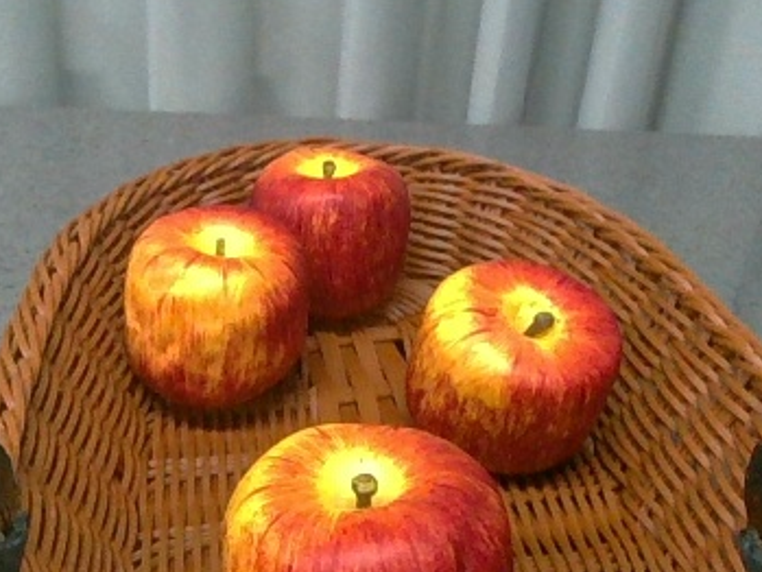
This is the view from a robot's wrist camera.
How far is the red apple at <339, 197> beyond where the jaws currently end, along the gripper axis? A rough figure will do.
9 in
Sighting down the gripper, is the red apple at <339, 197> within 2 in of that line? True or false?
false
